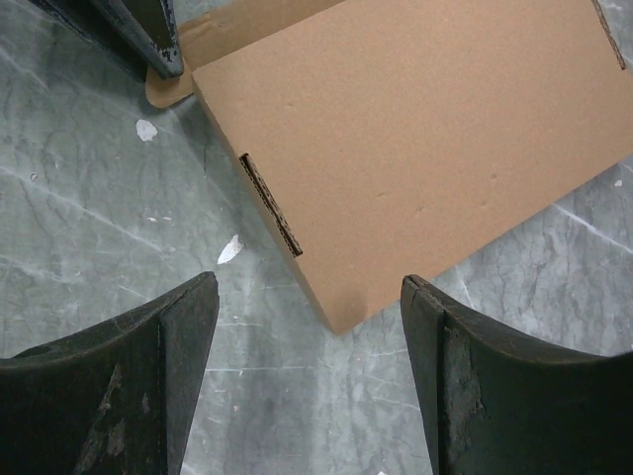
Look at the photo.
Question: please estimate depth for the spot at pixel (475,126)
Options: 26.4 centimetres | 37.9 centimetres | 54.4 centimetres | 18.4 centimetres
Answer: 18.4 centimetres

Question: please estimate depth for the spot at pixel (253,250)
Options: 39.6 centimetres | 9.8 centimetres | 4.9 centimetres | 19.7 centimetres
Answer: 19.7 centimetres

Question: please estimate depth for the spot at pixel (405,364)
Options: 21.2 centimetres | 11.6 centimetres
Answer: 21.2 centimetres

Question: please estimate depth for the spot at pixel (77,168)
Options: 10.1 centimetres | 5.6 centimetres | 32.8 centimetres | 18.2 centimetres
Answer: 18.2 centimetres

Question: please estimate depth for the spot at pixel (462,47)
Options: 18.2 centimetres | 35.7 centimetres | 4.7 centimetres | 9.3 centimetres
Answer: 18.2 centimetres

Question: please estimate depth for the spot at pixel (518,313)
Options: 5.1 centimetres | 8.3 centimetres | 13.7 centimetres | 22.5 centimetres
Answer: 22.5 centimetres

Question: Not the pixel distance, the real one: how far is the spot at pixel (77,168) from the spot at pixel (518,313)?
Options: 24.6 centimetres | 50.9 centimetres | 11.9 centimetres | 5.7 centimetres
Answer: 24.6 centimetres

